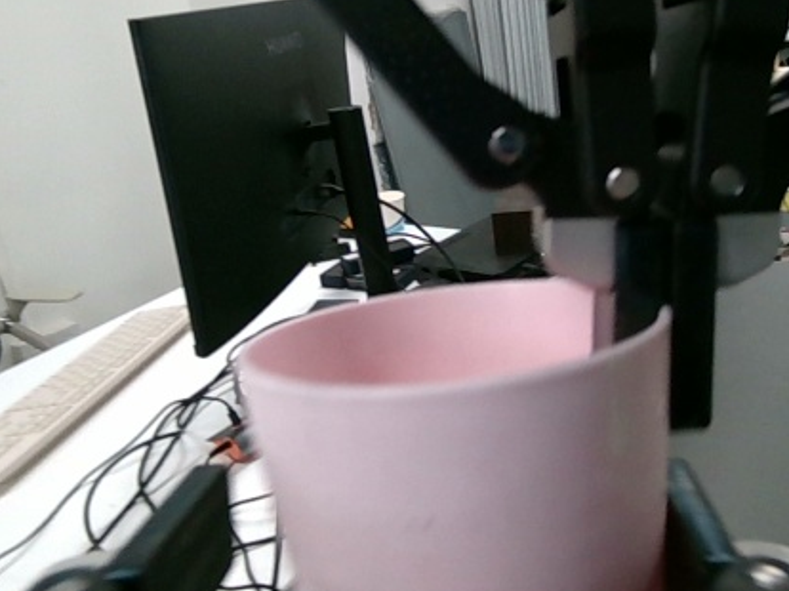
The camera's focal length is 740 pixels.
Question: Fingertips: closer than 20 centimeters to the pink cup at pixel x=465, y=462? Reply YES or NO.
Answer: YES.

